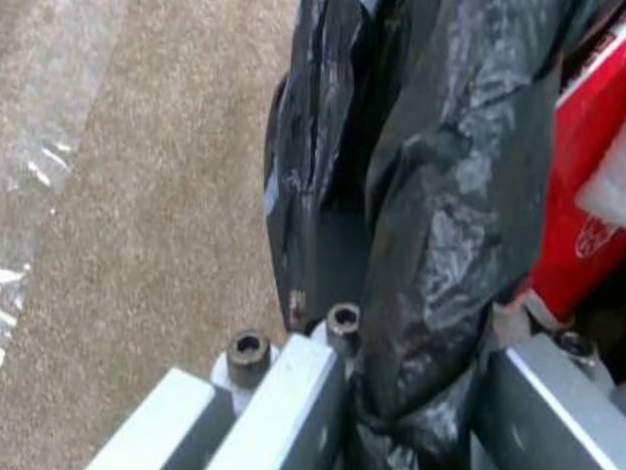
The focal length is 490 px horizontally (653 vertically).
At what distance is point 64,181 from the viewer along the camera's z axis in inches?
13.66

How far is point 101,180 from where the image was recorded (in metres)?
0.35

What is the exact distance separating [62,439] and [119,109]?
0.17 metres

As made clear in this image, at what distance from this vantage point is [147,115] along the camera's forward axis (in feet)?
1.22

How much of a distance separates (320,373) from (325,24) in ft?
0.20

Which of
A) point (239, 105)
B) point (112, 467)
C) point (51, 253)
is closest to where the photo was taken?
point (112, 467)

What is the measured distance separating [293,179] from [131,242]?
0.827 feet

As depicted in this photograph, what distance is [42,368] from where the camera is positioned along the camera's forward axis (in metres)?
0.32

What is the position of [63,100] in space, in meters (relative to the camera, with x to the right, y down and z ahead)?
(-0.182, -0.074, 0.358)

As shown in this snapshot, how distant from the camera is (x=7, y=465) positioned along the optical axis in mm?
306

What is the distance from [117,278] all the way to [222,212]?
79 millimetres

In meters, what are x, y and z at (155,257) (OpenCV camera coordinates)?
(-0.111, 0.012, 0.350)

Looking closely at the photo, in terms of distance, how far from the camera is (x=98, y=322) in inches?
13.13

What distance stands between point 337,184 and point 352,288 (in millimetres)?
19

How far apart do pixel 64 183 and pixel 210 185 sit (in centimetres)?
10.0

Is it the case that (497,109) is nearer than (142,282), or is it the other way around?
(497,109)

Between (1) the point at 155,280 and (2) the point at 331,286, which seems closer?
(2) the point at 331,286

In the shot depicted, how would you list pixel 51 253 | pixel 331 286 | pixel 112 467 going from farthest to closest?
pixel 51 253, pixel 331 286, pixel 112 467

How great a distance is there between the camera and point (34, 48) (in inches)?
14.23

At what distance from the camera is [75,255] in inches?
13.33

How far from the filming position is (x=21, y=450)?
0.31 metres

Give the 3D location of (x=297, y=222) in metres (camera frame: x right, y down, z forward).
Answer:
(-0.004, -0.003, 0.128)

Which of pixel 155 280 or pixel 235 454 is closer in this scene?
pixel 235 454
